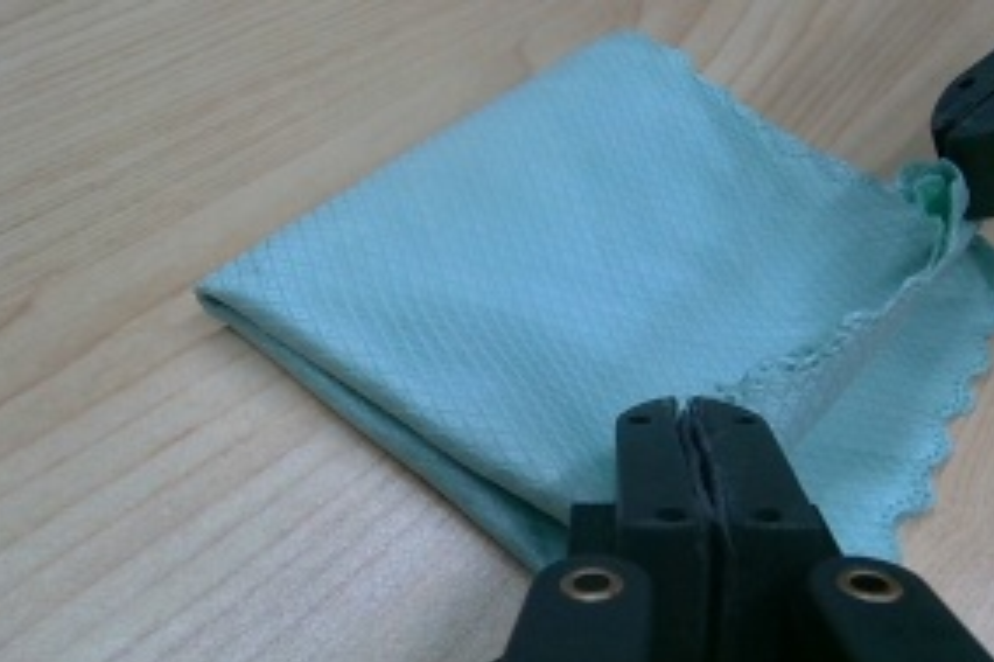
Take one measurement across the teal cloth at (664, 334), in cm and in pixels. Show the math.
Actual span ≈ 12.7 cm
Edge pixels: (341, 197), (947, 454)
Span in pixels = √((947 − 341)² + (454 − 197)²) = 658 px
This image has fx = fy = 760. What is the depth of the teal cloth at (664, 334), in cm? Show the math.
Distance from the camera = focal length × actual span / span in pixels = 760 × 12.7 / 658 = 14.7 cm
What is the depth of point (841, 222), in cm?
16.9
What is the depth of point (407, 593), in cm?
11.7
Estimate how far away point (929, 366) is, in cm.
15.6
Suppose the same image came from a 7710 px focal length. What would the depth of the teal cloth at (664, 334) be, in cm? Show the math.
Distance from the camera = focal length × actual span / span in pixels = 7710 × 12.7 / 658 = 148.8 cm
